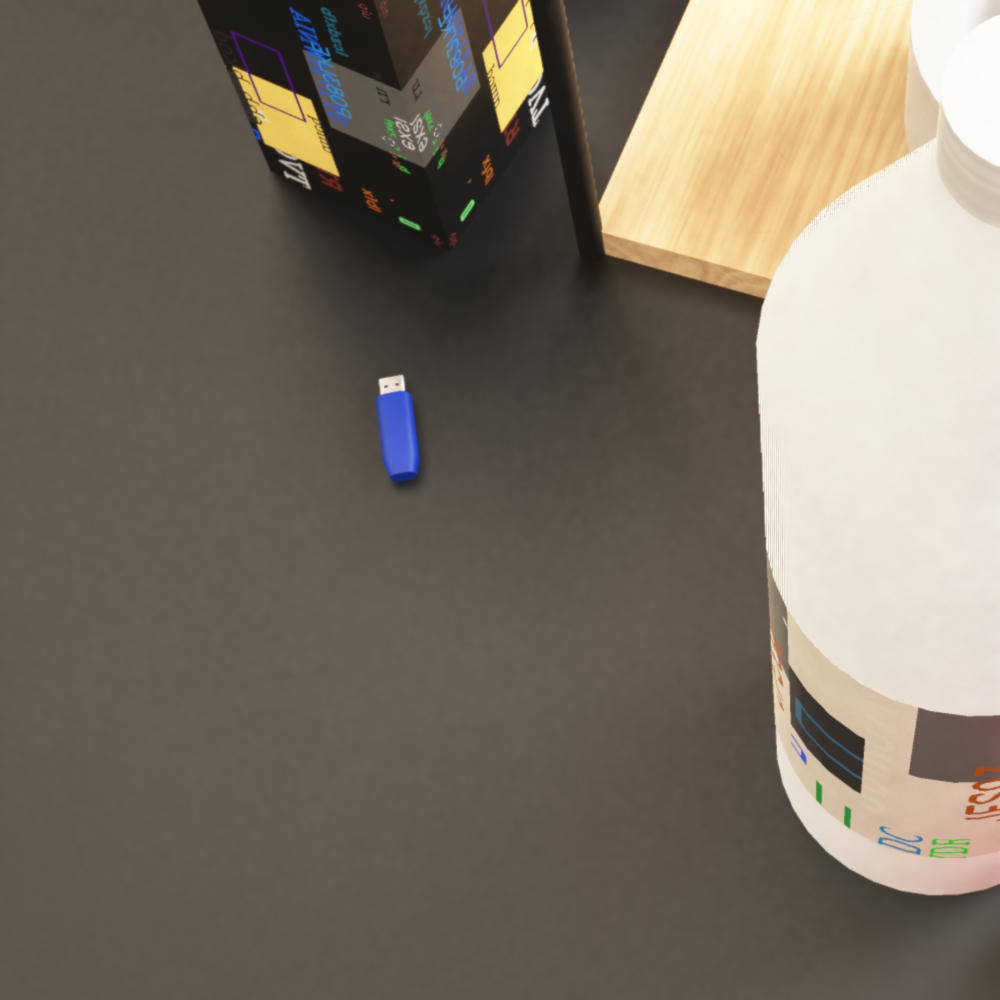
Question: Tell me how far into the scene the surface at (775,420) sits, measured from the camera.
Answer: Around 36.3 cm.

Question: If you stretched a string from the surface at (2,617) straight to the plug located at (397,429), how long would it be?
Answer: That's roughly 13.8 cm.

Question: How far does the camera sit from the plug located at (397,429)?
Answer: 63.1 cm or so.

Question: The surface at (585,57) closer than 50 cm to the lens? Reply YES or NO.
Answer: NO

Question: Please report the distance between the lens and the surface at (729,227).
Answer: 63.9 cm, roughly.

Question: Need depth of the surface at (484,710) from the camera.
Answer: Around 59.7 cm.

